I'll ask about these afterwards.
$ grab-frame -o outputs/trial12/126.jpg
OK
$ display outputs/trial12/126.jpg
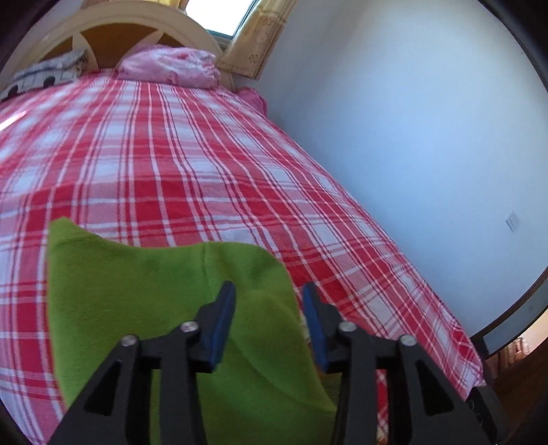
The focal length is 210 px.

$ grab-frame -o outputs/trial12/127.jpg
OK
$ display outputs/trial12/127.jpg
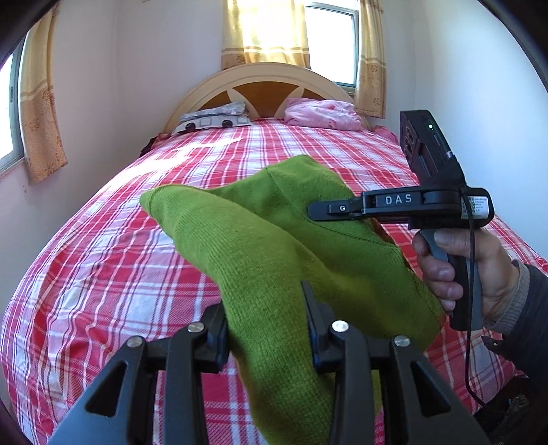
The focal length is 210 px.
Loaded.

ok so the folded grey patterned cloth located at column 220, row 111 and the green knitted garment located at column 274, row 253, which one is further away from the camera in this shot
folded grey patterned cloth
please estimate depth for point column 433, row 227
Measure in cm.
13.6
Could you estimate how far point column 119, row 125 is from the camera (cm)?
143.9
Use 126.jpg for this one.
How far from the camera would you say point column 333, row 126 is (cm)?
140.0
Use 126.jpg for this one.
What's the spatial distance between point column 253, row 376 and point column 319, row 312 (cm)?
8.7
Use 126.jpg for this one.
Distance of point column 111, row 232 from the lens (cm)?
19.4
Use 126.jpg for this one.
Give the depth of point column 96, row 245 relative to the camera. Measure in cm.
15.3
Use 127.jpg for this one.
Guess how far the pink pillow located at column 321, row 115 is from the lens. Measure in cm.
127.3
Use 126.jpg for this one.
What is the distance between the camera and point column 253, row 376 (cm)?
12.9
